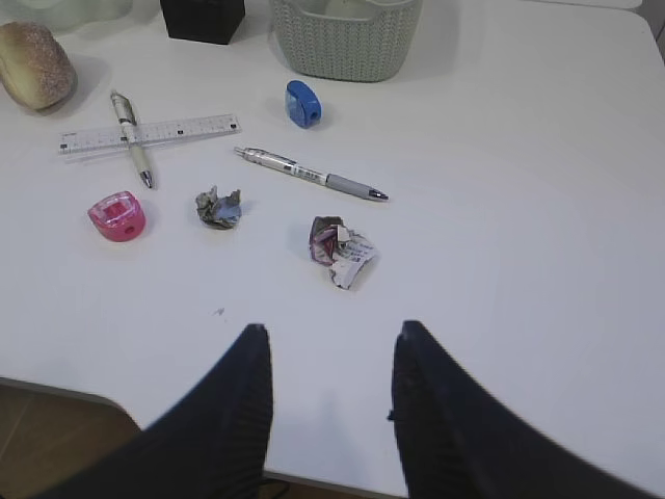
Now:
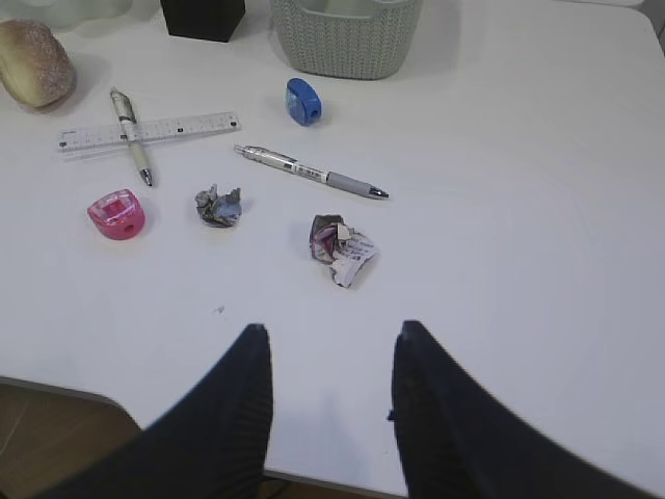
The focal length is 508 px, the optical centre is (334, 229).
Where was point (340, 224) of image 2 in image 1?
[339, 225]
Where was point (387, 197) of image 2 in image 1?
[386, 199]
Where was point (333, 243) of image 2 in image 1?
[332, 245]
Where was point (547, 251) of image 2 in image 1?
[546, 252]
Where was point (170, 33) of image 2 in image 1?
[171, 36]
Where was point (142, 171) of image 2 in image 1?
[143, 173]
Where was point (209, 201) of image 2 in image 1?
[209, 202]
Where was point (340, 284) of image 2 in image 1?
[339, 285]
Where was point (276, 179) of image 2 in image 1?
[276, 181]
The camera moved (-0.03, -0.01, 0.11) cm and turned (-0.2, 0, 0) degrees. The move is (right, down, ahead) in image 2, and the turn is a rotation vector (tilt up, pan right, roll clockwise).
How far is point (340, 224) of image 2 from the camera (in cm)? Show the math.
Match in image 1: (339, 225)
Lens distortion: small
Without the rotation = (339, 225) rotated by (0.2, 0, 0) degrees = (339, 223)
Shift in x = 339 - 340 = -1 px, too small to triangulate
Estimated depth: about 38.6 cm
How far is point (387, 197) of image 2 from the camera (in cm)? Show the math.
Match in image 1: (386, 199)
Lens distortion: small
Without the rotation = (386, 199) rotated by (0.2, 0, 0) degrees = (386, 197)
Shift in x = 386 - 387 = -1 px, too small to triangulate
Estimated depth: about 43.4 cm
